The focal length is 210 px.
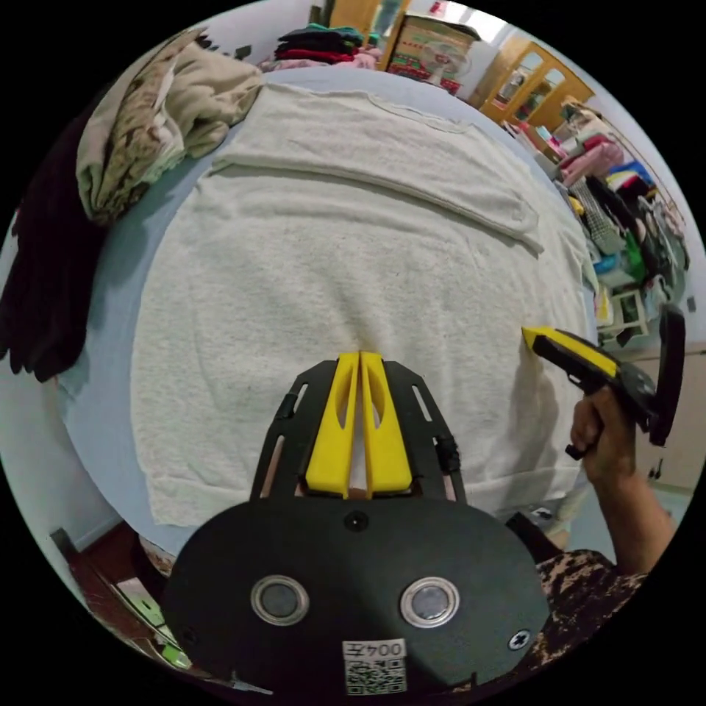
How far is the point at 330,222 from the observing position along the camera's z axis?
0.572 ft

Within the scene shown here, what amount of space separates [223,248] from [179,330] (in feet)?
0.290

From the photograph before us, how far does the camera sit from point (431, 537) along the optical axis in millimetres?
40

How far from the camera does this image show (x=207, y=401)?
15.1cm

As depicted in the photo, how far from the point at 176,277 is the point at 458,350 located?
28.7 cm

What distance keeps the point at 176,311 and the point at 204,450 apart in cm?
13.3

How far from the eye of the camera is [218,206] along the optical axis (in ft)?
0.522

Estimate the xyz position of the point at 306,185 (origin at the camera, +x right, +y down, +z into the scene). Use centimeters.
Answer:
(-5.1, -18.7, 17.3)

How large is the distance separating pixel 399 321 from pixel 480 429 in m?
0.135

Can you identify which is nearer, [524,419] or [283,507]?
[283,507]

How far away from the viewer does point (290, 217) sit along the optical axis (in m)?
0.170

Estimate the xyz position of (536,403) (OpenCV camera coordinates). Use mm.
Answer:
(224, 54, 192)

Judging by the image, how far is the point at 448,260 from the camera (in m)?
0.187

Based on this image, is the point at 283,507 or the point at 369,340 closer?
the point at 283,507

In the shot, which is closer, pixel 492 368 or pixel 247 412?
pixel 247 412

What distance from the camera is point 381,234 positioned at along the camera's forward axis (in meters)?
0.180

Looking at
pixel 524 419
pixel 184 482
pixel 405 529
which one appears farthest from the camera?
pixel 524 419

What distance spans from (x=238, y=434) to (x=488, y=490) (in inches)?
10.22

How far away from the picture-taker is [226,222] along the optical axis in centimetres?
16.1

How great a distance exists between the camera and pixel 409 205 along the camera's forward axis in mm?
187

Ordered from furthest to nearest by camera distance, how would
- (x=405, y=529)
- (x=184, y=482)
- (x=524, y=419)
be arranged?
(x=524, y=419), (x=184, y=482), (x=405, y=529)

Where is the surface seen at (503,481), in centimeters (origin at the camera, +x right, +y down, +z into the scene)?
(17.2, 14.0, 17.6)

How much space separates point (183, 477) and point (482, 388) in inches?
12.26
